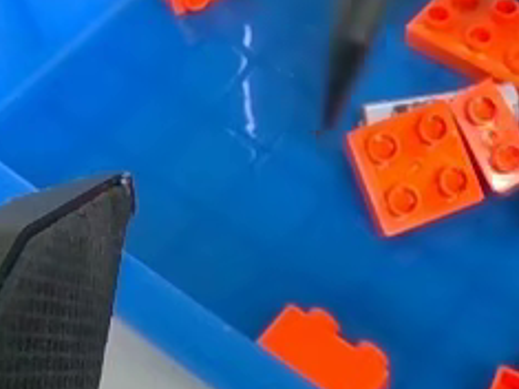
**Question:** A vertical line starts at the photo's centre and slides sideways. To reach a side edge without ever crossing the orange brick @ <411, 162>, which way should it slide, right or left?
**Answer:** left

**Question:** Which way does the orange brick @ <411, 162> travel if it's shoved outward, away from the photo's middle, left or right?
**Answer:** right

